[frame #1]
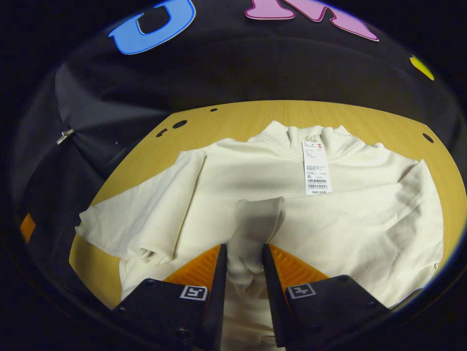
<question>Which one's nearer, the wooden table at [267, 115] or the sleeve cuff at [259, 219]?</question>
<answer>the sleeve cuff</answer>
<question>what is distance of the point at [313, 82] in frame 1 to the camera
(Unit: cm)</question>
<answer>approximately 34.3cm</answer>
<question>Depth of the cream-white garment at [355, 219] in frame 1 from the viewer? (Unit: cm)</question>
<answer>approximately 13.7cm</answer>
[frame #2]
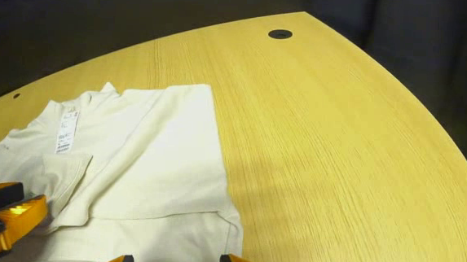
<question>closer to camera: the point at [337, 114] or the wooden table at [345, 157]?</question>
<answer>the wooden table at [345, 157]</answer>
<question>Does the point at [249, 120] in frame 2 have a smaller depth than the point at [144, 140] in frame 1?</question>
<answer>yes</answer>
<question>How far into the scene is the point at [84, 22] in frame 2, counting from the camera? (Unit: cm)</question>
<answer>approximately 52.1cm</answer>
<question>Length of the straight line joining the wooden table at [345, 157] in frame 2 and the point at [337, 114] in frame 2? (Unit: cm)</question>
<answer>approximately 8.6cm</answer>
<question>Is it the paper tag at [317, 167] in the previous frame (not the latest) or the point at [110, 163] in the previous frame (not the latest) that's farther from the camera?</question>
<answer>the point at [110, 163] in the previous frame (not the latest)</answer>
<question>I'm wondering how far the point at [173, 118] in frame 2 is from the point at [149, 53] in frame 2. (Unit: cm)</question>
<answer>approximately 31.0cm</answer>
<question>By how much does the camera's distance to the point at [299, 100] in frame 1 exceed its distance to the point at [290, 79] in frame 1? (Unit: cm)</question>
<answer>approximately 6.8cm</answer>
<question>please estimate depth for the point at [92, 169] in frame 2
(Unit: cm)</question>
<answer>approximately 32.2cm</answer>
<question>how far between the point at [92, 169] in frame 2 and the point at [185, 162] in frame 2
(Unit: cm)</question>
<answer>approximately 13.9cm</answer>
